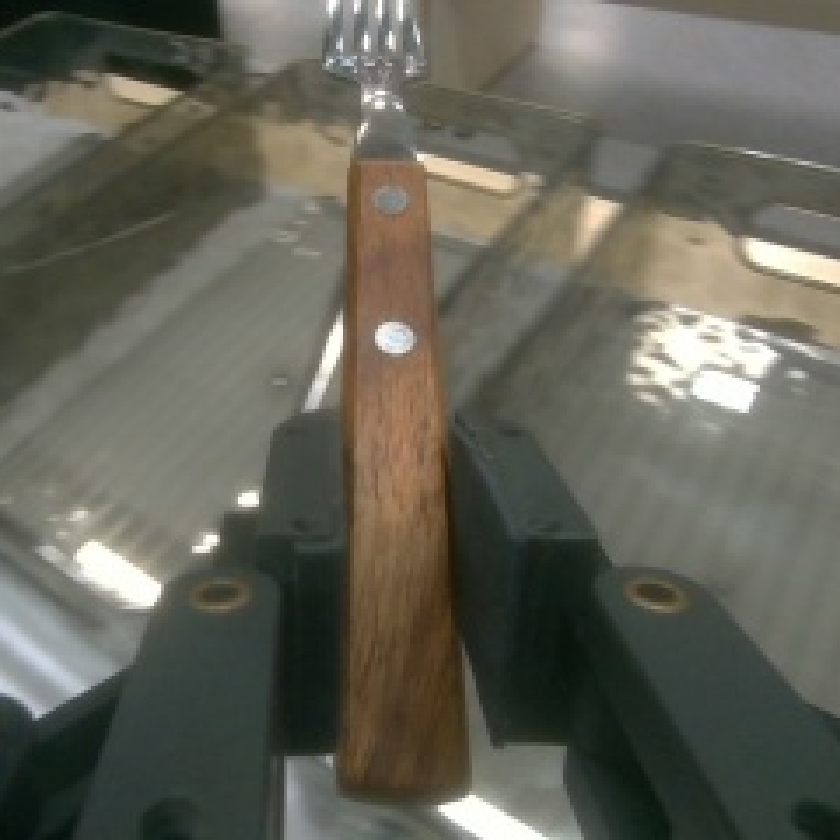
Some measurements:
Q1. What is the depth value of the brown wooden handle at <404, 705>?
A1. 90 mm

